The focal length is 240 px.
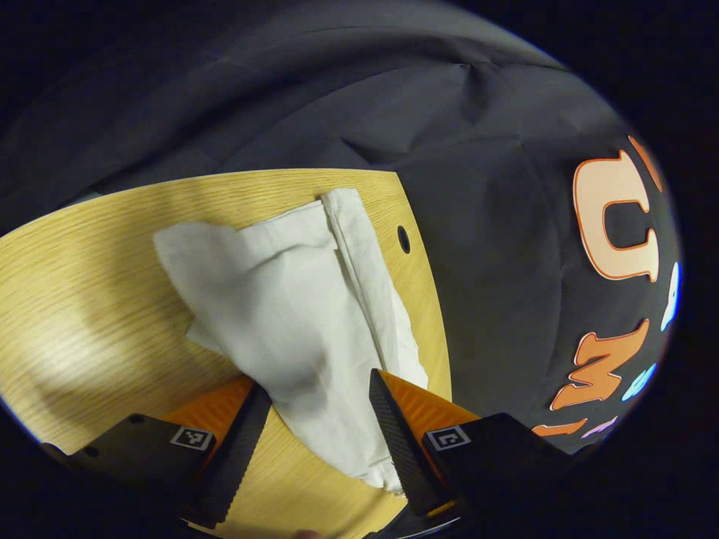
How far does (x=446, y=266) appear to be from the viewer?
21.75 inches

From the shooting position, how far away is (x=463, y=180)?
0.443m

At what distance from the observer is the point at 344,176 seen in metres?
0.298

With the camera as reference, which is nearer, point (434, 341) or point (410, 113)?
point (410, 113)

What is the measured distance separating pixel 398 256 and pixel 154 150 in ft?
1.955

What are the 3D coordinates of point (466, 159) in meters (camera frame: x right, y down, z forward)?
(0.233, -0.255, 0.414)

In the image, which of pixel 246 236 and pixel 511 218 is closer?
pixel 246 236

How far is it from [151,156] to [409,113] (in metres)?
0.585

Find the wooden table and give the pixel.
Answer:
(64, 299)

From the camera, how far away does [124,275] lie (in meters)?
0.075

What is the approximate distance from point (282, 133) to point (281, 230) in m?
0.375

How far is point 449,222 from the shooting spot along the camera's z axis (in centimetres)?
50.5

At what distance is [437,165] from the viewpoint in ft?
1.491

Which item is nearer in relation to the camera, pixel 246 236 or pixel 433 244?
pixel 246 236

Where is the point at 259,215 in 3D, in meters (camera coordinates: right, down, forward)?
(-0.072, -0.045, 0.161)

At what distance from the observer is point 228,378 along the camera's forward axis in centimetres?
11.2

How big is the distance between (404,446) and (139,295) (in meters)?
0.144

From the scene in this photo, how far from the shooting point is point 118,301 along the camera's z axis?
0.070 metres
